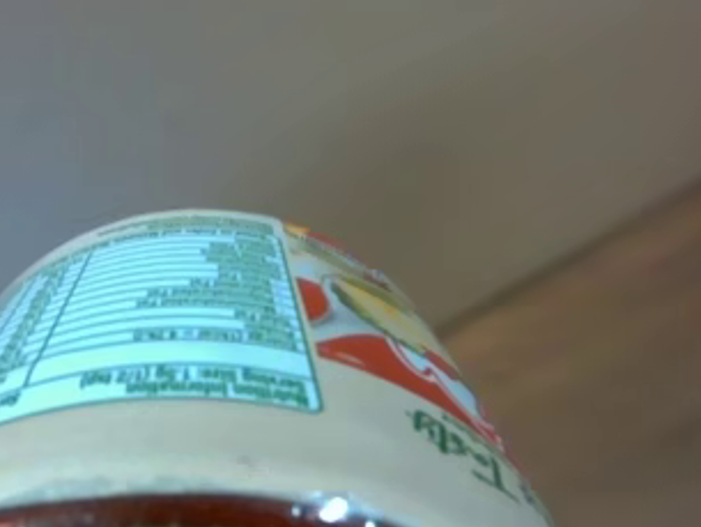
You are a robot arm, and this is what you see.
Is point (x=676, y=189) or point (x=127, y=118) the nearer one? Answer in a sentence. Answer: Between point (x=676, y=189) and point (x=127, y=118), the one closer to the camera is point (x=127, y=118).
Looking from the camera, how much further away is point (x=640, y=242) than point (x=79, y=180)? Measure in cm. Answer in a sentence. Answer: Taking point (x=79, y=180) as the reference, point (x=640, y=242) is farther away by 22.6 centimetres.
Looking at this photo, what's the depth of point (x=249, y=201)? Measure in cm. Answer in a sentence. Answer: Looking through the camera, point (x=249, y=201) is about 28.5 centimetres away.
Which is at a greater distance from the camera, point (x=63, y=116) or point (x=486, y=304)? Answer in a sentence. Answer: In this photo, of point (x=63, y=116) and point (x=486, y=304), the more distant one is point (x=486, y=304).
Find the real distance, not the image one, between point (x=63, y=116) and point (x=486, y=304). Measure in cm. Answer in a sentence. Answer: distance from point (x=63, y=116) to point (x=486, y=304) is roughly 27.6 centimetres
